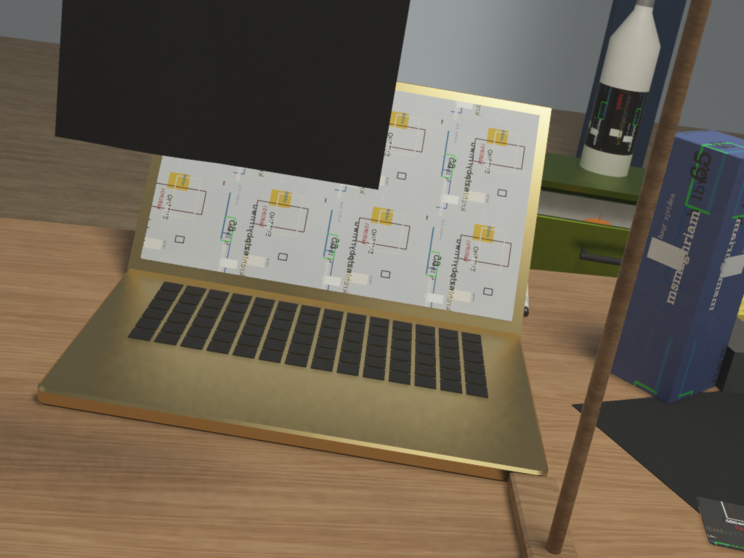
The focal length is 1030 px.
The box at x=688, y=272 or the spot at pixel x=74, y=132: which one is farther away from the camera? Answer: box at x=688, y=272
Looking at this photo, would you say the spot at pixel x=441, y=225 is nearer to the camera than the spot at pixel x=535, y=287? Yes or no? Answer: Yes
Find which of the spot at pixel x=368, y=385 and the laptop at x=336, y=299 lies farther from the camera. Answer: laptop at x=336, y=299
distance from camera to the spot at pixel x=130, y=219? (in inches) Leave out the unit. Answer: 109.1
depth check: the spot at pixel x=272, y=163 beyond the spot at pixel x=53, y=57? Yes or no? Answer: No
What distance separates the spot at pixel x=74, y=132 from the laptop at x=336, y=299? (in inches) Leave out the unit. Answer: 15.8
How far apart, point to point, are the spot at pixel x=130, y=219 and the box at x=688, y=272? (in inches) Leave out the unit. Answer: 85.9
